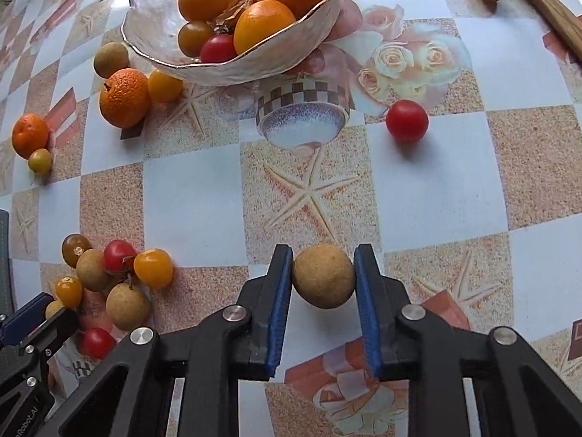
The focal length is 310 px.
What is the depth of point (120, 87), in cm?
14.7
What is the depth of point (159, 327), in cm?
14.7
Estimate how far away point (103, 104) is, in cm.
14.7
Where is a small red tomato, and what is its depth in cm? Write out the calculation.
Location: (405, 121)
Edges: (393, 104), (421, 138)
Size in pixels = sqrt((421 - 393)^2 + (138 - 104)^2) = 44 px
True size ≈ 2.0 cm
Depth = focal length * true size / size in pixels = 310 * 2.0 / 44 = 14.1 cm
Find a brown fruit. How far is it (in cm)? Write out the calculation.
Location: (324, 279)
Edges: (304, 249), (343, 303)
Size in pixels = sqrt((343 - 304)^2 + (303 - 249)^2) = 67 px
True size ≈ 2.5 cm
Depth = focal length * true size / size in pixels = 310 * 2.5 / 67 = 11.6 cm
